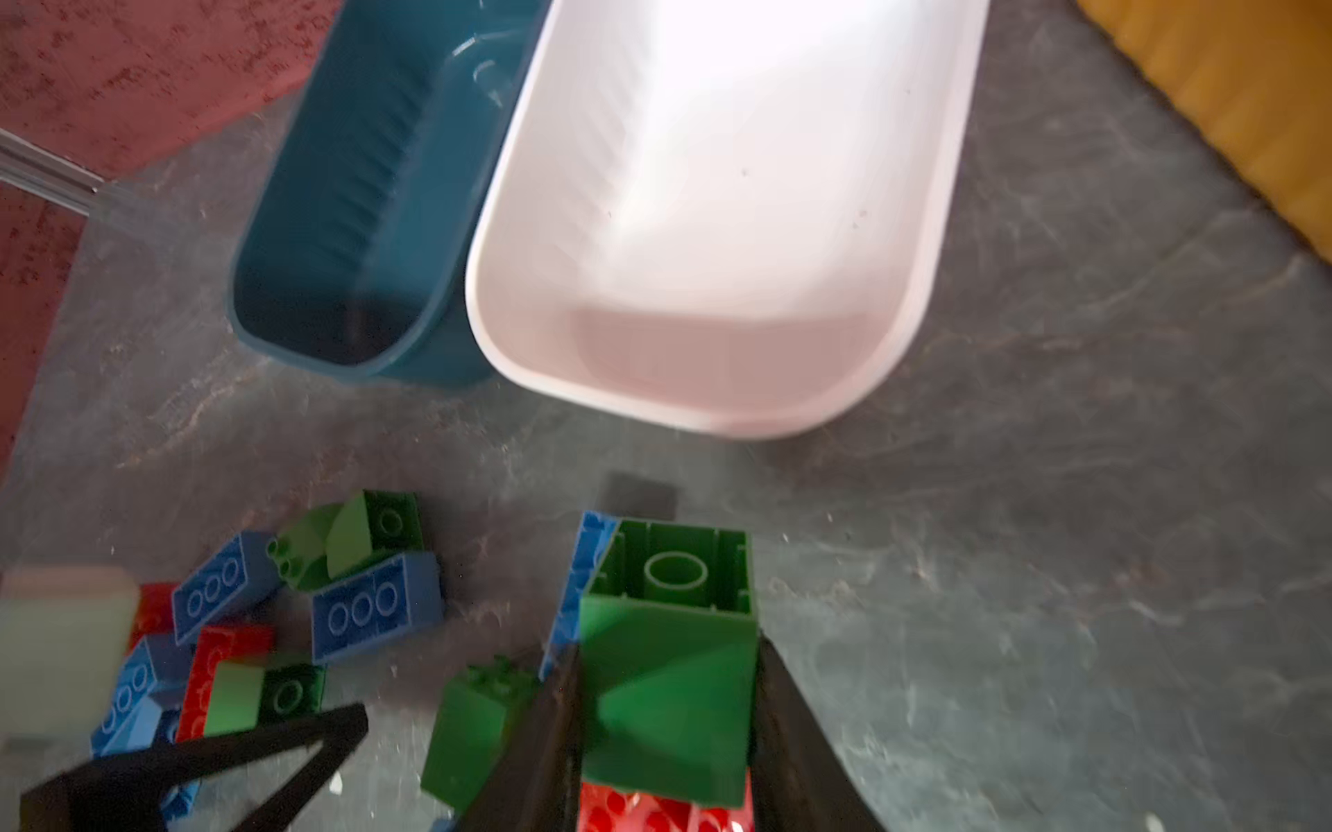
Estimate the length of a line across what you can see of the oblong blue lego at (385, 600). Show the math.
True size ~ 7.1 cm
Edge pixels: (311, 629), (438, 580)
Size in pixels = sqrt((438 - 311)**2 + (629 - 580)**2) = 136 px
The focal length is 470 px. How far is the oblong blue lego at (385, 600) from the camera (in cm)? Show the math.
Depth = focal length * true size / size in pixels = 470 * 7.1 / 136 = 24.5 cm
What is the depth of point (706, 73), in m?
0.243
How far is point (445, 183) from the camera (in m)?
0.302
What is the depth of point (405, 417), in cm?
27.5
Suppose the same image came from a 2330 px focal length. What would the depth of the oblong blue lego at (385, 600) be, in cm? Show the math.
Depth = focal length * true size / size in pixels = 2330 * 7.1 / 136 = 121.6 cm
